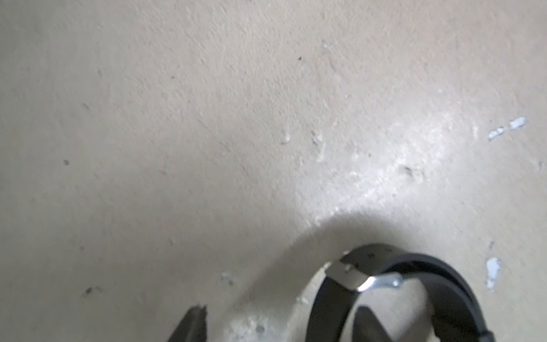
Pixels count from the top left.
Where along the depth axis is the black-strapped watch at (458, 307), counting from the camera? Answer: Estimated at 4.7 in.
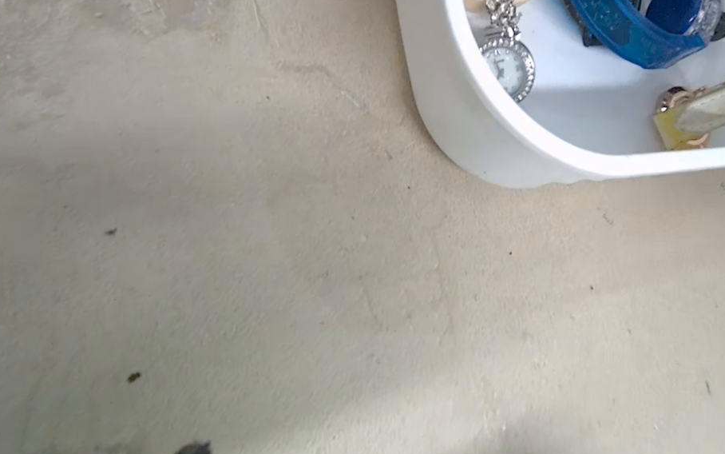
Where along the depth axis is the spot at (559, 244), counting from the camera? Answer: Estimated at 8.1 in.
